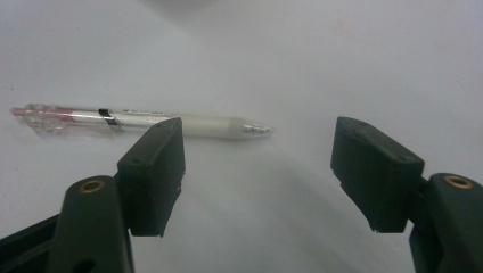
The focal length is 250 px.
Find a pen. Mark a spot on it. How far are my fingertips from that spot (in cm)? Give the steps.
Where the fingertips would meet: pixel (260, 150), depth ≈ 11.2 cm
Pen: pixel (52, 118), depth ≈ 14.0 cm
Forward = object depth − fingertip depth = 14.0 − 11.2 = 2.8 cm
Right of the fingertips ≈ -11.6 cm
Down from the fingertips ≈ -1.6 cm
Straight-line distance = √(forward² + right² + down²) = √(2.8² + (-11.6)² + (-1.6)²) = 12.0 cm
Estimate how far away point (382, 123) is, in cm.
14.1
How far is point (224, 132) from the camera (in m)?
0.137
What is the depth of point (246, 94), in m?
0.151
